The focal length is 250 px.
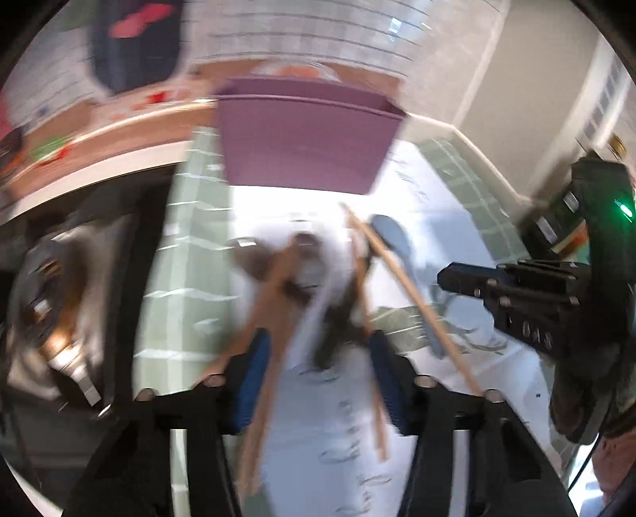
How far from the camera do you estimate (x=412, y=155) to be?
1.162 ft

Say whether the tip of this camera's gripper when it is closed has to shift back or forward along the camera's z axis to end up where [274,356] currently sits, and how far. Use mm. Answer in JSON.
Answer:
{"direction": "forward", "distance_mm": 29}

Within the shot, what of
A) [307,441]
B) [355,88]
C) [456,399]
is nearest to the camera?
[456,399]

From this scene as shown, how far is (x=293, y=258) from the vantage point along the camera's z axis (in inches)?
8.16

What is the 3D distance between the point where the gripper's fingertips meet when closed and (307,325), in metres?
0.05

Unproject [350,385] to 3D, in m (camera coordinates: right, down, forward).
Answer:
(0.023, 0.084, 0.159)

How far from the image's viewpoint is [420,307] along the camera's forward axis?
0.664ft

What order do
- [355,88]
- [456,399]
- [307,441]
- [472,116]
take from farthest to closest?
[472,116], [355,88], [307,441], [456,399]

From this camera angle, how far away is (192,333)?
0.15 meters

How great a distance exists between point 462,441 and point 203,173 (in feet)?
1.21

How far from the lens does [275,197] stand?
246 millimetres

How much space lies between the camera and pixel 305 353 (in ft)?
0.56

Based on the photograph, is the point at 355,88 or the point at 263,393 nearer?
the point at 263,393

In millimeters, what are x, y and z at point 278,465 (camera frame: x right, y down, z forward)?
(-26, 127, 118)

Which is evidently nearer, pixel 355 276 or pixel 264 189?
pixel 355 276

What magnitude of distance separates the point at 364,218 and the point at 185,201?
7.21 inches

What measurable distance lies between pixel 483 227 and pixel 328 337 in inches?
10.52

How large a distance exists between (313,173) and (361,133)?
66 mm

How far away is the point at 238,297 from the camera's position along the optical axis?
0.18m

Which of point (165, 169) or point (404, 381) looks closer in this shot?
point (404, 381)

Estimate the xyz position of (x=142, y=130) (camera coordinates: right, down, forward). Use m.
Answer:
(-0.264, -0.206, 0.249)

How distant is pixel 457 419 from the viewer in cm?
6.1

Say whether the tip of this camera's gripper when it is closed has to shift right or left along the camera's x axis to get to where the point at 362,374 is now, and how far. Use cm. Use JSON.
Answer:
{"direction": "right", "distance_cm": 3.2}

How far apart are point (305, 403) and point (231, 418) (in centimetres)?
9.6

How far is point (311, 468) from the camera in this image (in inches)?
4.75

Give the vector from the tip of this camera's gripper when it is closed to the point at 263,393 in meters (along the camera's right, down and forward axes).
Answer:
(-0.036, 0.048, 0.014)

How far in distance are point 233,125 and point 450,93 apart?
37.8 cm
